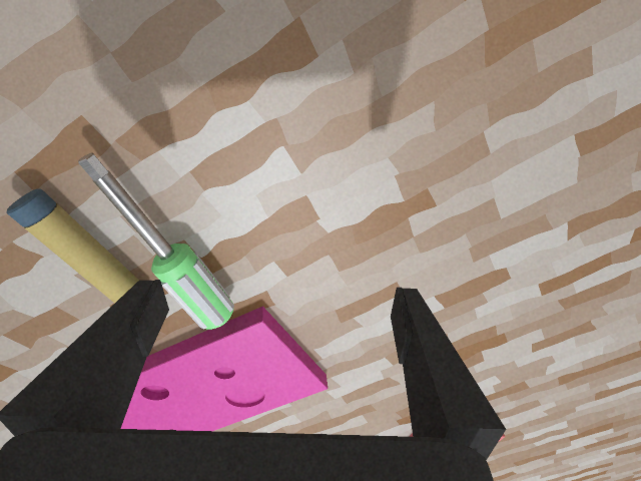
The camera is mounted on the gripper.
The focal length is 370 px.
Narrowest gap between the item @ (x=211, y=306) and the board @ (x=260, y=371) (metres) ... 0.017
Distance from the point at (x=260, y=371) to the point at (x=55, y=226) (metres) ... 0.164
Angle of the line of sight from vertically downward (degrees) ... 38
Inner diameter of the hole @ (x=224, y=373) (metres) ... 0.015
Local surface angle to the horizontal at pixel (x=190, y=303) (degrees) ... 8
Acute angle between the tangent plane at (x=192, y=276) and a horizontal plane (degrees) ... 53
